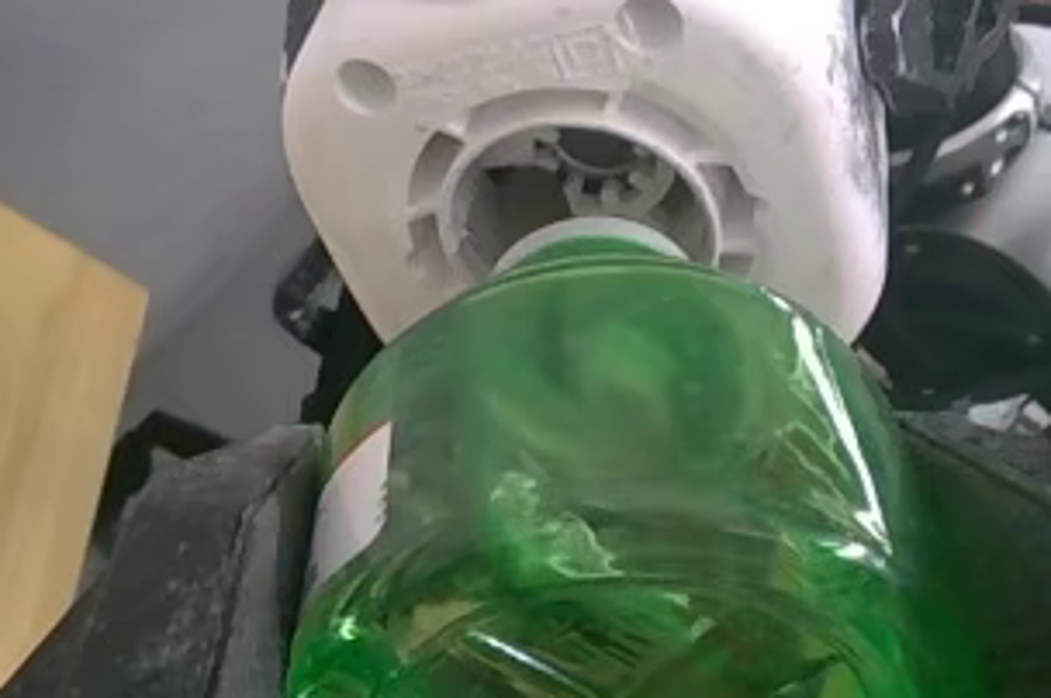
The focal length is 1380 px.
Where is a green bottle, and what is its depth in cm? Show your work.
Position in the image: (641, 678)
Edge pixels: (309, 599), (935, 599)
Apparent span = 935 - 309 = 626 px
Physical span ≈ 3.6 cm
Depth = focal length · physical span / apparent span = 1380 · 3.6 / 626 = 7.9 cm
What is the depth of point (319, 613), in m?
0.08
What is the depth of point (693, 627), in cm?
7.6
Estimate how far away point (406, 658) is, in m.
0.08
